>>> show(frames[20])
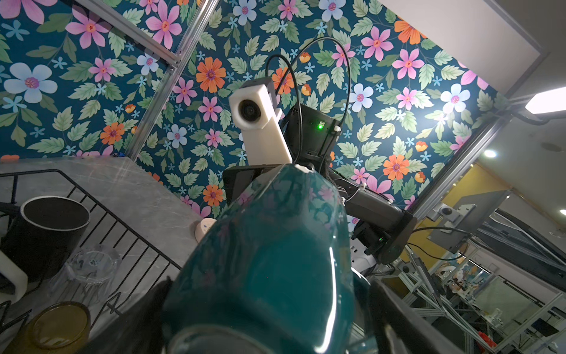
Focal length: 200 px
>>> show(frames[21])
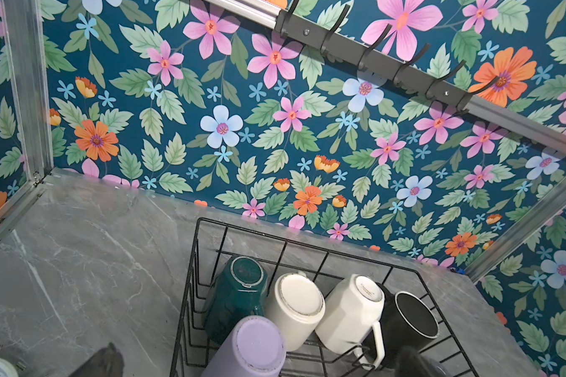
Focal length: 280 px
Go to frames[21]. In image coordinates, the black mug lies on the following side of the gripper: right.
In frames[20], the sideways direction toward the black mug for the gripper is left.
